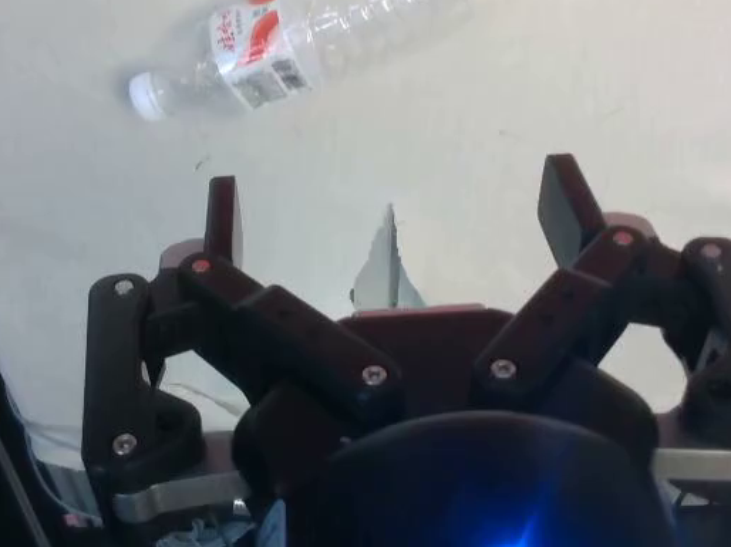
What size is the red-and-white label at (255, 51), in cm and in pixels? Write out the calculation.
Actual size ≈ 6.0 cm
Edge pixels: (241, 4), (271, 100)
Apparent size = √((271 − 241)² + (100 − 4)²) = 101 px
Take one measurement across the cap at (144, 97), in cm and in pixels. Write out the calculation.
Actual size ≈ 3.1 cm
Edge pixels: (137, 76), (153, 121)
Apparent size = √((153 − 137)² + (121 − 76)²) = 48 px
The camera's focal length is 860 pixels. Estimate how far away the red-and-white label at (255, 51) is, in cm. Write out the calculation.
Distance = focal length × actual size ÷ apparent size = 860 × 6.0 ÷ 101 = 51.1 cm
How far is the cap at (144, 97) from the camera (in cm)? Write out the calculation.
Distance = focal length × actual size ÷ apparent size = 860 × 3.1 ÷ 48 = 55.5 cm
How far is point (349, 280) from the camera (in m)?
0.76
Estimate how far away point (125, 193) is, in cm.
68.1
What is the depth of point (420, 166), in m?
0.67
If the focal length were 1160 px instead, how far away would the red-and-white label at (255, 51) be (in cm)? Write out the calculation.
Distance = focal length × actual size ÷ apparent size = 1160 × 6.0 ÷ 101 = 68.9 cm
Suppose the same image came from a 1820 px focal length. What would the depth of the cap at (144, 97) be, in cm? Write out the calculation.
Distance = focal length × actual size ÷ apparent size = 1820 × 3.1 ÷ 48 = 117.5 cm
